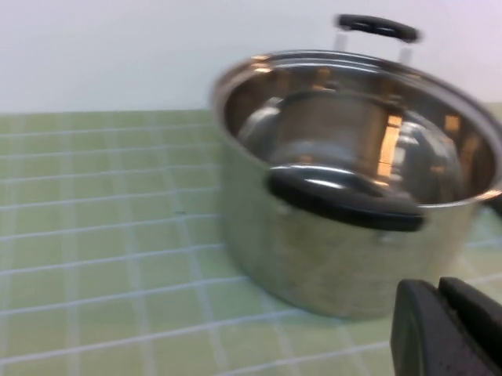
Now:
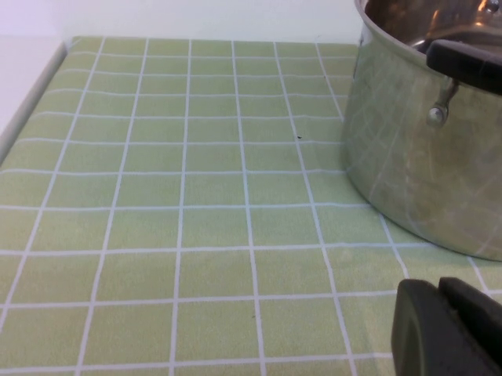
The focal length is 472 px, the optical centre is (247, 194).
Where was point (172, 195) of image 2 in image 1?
[58, 293]
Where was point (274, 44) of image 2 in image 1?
[150, 111]
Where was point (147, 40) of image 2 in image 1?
[17, 116]
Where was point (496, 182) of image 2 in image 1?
[343, 260]
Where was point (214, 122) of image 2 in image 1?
[96, 204]
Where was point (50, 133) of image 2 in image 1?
out of view
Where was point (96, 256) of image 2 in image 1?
out of view
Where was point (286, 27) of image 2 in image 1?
[160, 95]
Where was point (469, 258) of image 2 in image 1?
[336, 319]
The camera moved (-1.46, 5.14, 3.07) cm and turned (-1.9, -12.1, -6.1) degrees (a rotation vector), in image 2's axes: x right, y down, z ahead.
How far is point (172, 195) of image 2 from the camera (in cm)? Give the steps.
Same point in image 1: (58, 293)
Lens distortion: small
With the camera's turn undone = (58, 293) rotated by (1.9, 12.1, 6.1) degrees = (159, 257)
Parallax in y = 257 - 195 = 62 px
Pixels from centre = 257 - 194 = 63 px
Depth = (focal length * move down - pixels from centre * move ahead) / parallax = (472 * 5.14 - 63 * 3.07) / 62 = (2426.08 - 193.41) / 62 = 2232.67 / 62 = 36.0 cm
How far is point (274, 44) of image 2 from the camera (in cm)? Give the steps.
Same point in image 1: (150, 111)
Lens distortion: small
With the camera's turn undone = (150, 111) rotated by (1.9, 12.1, 6.1) degrees = (261, 92)
Parallax in y = 92 - 44 = 48 px
Pixels from centre = 92 - 194 = -102 px
Depth = (focal length * move down - pixels from centre * move ahead) / parallax = (472 * 5.14 - (-102) * 3.07) / 48 = (2426.08 - (-313.14)) / 48 = 2739.22 / 48 = 57.1 cm
